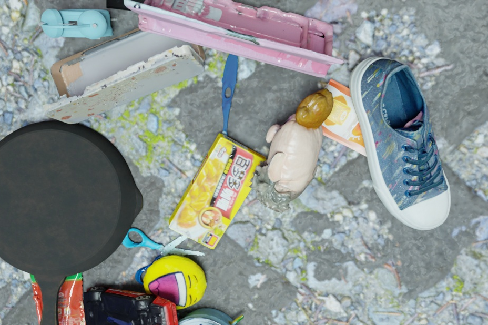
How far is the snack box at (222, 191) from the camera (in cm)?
67.6
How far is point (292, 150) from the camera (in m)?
0.561
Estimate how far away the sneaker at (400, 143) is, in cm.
58.6
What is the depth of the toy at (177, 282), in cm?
71.0
